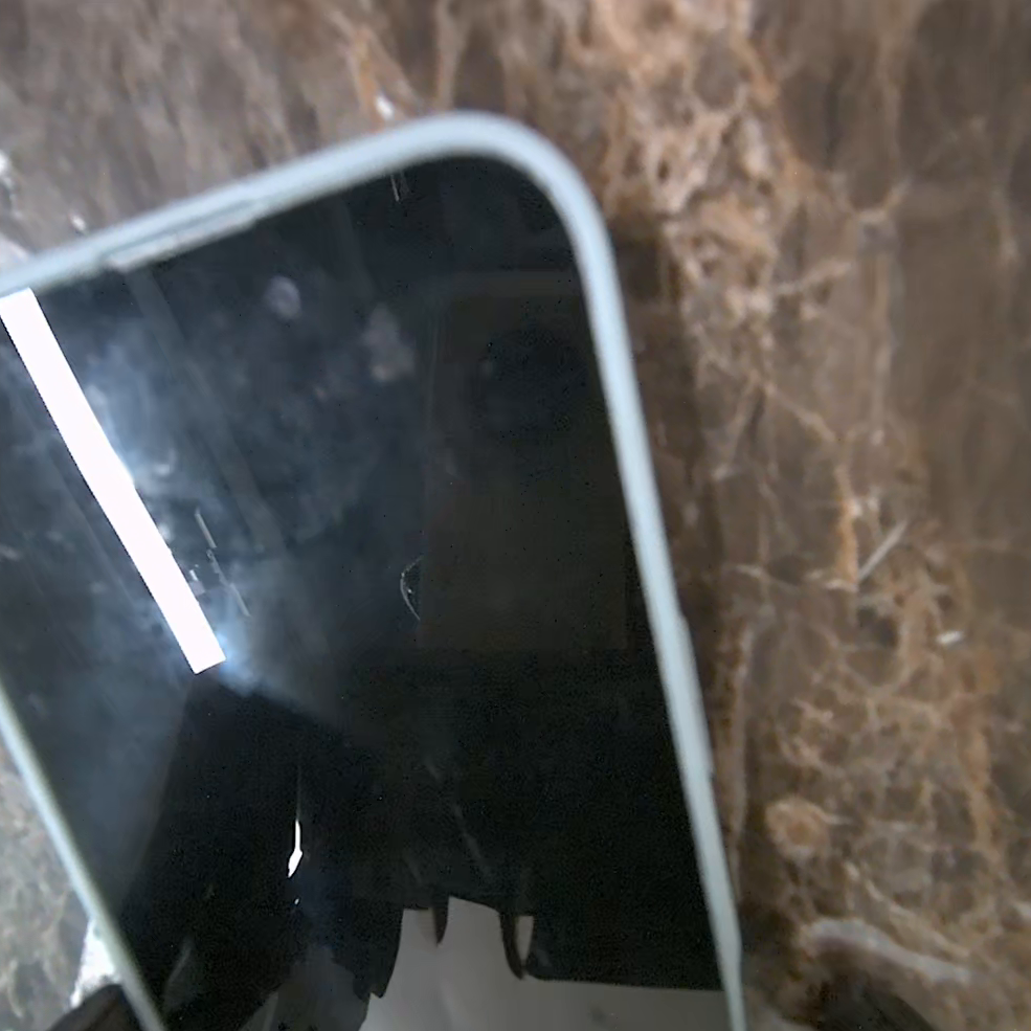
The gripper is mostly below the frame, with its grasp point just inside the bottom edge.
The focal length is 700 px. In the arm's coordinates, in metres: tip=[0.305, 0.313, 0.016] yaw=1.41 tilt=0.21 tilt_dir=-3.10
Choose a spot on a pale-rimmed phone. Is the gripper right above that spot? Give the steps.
Pale-rimmed phone: pixel (310, 561)
Spot straight below the gripper: (481, 997)
Offset right in the image ~ -0.020 m
Offset up in the image ~ 0.059 m
Image right, in the arm's axes = (cos(yaw), sin(yaw)) = (cos(1.41), sin(1.41)) = (0.160, 0.987)
Image up, in the arm's axes = (-sin(yaw), cos(yaw)) = (-0.987, 0.160)
Move = offset right * image right + offset up * image up = -0.020 * (0.160, 0.987) + 0.059 * (-0.987, 0.160) = (-0.061, -0.010) m
New position = tip + move = (0.305, 0.313) + (-0.061, -0.010) = (0.244, 0.303) m
Distance to move = sqrt((-0.061)**2 + (-0.010)**2) = 0.062 m
Lined up (within 0.02 m)? 0.062 >= 0.02, so no
